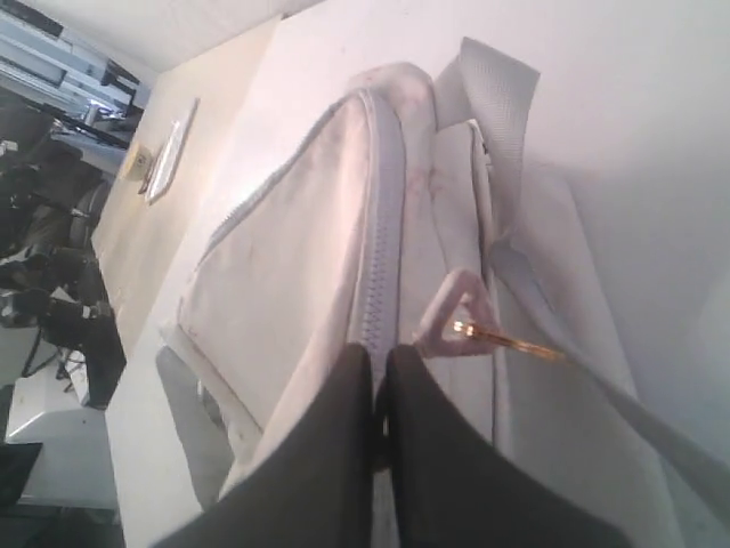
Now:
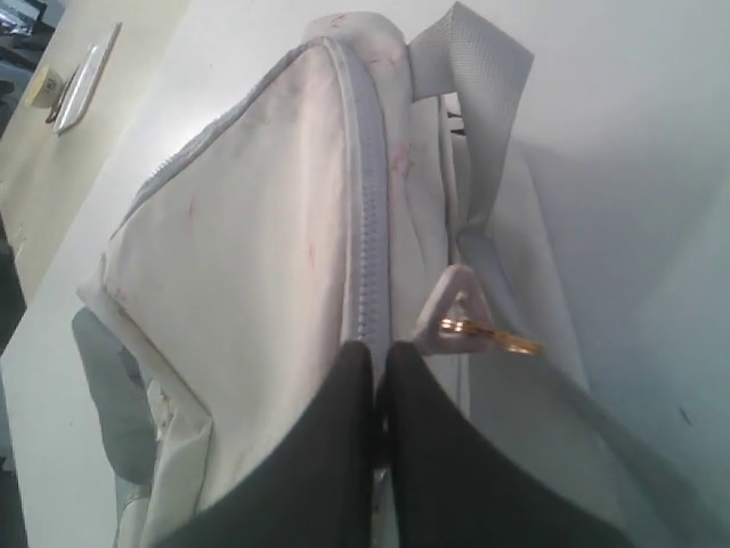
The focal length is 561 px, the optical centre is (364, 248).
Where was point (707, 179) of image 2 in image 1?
out of view
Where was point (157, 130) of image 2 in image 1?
[232, 190]
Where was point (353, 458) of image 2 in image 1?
on the gripper
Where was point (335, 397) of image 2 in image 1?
on the gripper
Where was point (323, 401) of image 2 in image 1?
on the gripper
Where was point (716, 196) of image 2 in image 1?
out of view
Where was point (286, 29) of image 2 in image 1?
[341, 84]
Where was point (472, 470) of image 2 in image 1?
on the gripper
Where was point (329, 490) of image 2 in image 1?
on the gripper
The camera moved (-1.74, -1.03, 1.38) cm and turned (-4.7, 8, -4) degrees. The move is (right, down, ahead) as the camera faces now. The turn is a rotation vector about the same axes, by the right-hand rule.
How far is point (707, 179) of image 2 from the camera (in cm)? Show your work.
In image 1: out of view, so can't triangulate
Estimated depth ≈ 24.5 cm
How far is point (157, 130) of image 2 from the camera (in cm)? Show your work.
In image 1: (232, 190)
Lens distortion: small
Corrected for the turn = (232, 190) rotated by (4.7, -8, 4) degrees = (150, 127)
Parallax in x = 150 - 157 = -7 px, too small to triangulate
Estimated depth ≈ 78.0 cm
